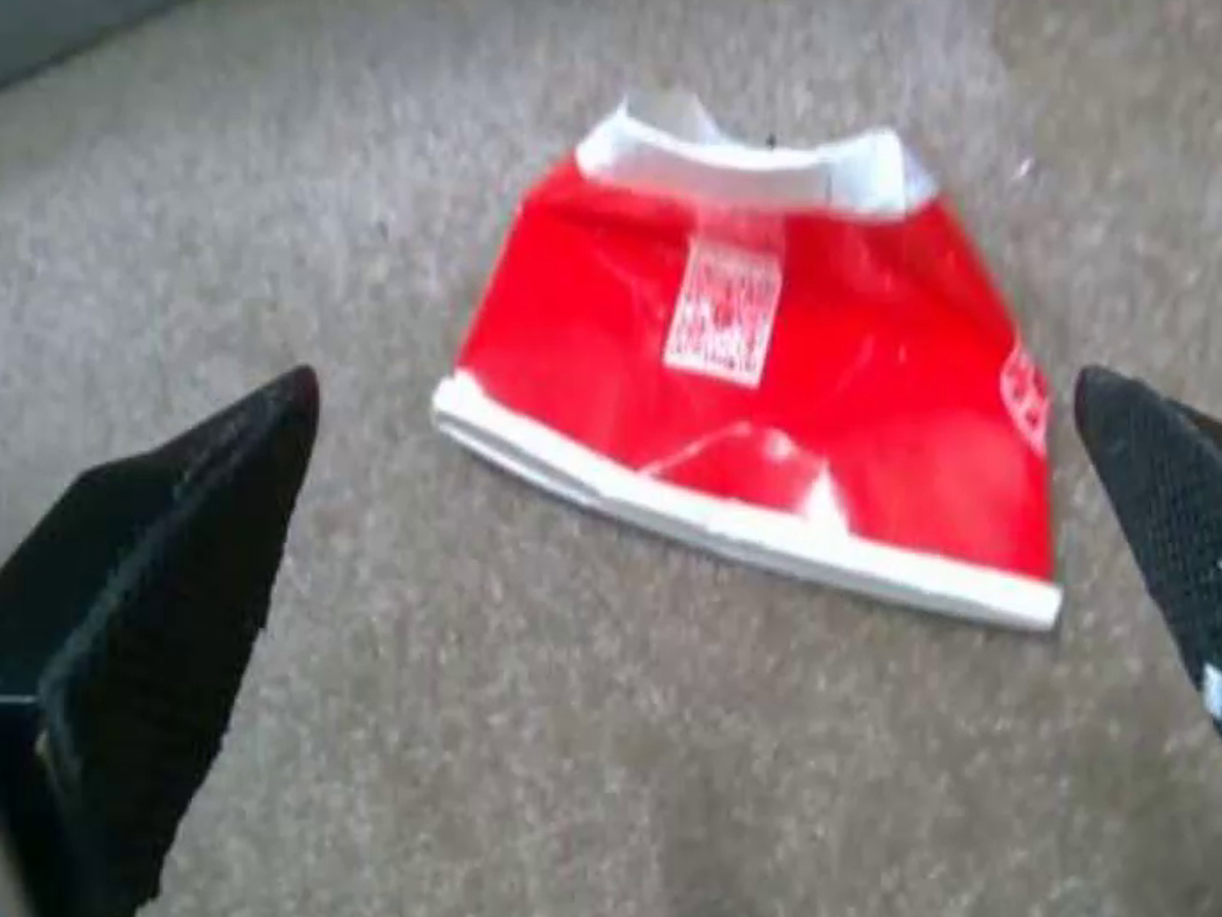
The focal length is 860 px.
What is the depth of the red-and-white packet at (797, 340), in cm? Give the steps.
Real size ≈ 15.1 cm
Edge pixels: (500, 258), (1047, 409)
Size in pixels = √((1047 − 500)² + (409 − 258)²) = 567 px
Distance = focal length × real size / size in pixels = 860 × 15.1 / 567 = 22.9 cm
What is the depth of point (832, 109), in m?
0.288
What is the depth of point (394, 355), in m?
0.280
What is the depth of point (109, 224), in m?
0.324
